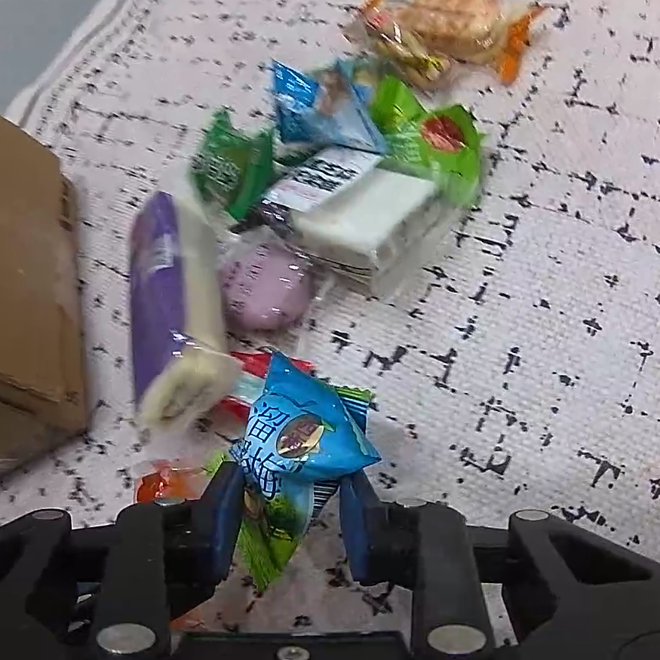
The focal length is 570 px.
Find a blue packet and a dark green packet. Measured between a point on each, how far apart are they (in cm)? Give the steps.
Blue packet: at (320, 111), depth ≈ 21.6 cm
Dark green packet: at (232, 169), depth ≈ 25.9 cm
Gap across the image ≈ 4.2 cm
Depth gap = 25.9 − 21.6 = 4.3 cm
Total distance = √(gap across the image² + depth gap²) = √(4.2² + 4.3²) = 6.0 cm
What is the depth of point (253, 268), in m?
0.234
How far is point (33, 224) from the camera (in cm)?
28.3
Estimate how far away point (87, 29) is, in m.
0.458
